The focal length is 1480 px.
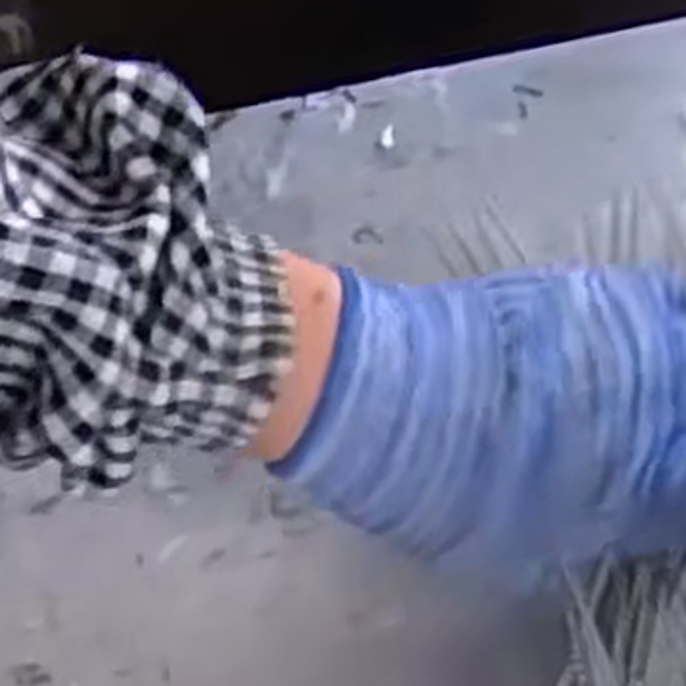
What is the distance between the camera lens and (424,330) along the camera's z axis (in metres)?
0.417

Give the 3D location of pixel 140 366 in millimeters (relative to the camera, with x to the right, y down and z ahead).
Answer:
(-50, 6, 365)

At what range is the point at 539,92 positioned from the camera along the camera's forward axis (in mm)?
658

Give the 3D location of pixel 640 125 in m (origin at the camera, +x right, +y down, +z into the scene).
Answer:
(0.126, -0.093, 0.632)

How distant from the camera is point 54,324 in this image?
345 mm

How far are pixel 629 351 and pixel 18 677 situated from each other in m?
0.203

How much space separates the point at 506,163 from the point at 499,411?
244 millimetres

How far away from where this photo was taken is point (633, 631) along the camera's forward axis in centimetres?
43.5

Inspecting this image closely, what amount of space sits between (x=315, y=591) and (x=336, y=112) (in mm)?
248

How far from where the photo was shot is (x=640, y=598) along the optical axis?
0.440 m

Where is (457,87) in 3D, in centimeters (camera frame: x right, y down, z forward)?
(5.1, -11.4, 65.6)

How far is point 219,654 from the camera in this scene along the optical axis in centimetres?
45.5

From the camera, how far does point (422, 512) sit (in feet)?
1.356

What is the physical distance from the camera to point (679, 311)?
428 millimetres

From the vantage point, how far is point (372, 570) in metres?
0.476

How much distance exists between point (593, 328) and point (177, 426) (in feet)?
0.393
